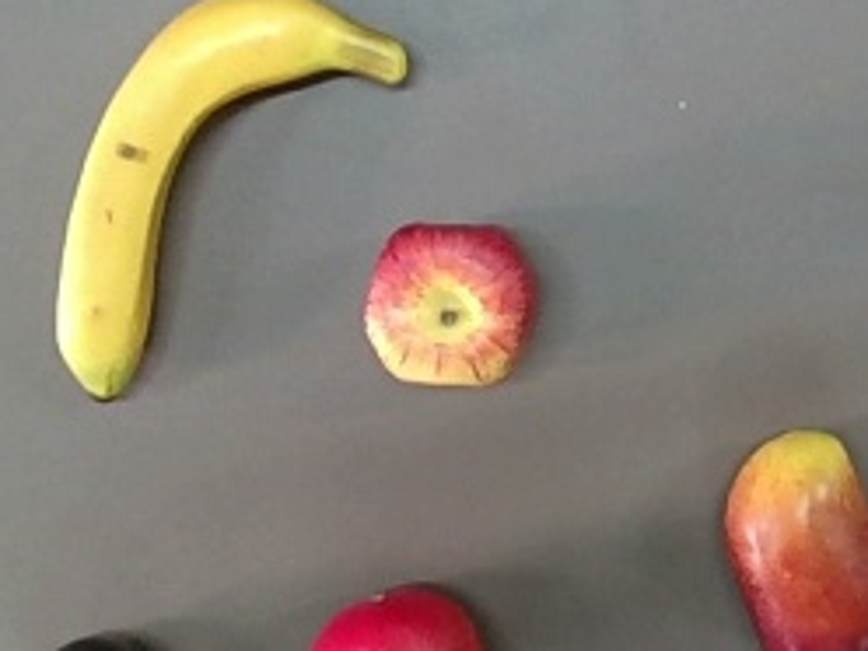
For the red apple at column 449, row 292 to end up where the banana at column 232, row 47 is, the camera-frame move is 0.082 m to the left, 0.093 m up and 0.001 m forward.
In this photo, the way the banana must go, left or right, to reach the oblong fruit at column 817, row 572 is right.
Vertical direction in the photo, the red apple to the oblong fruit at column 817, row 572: down.
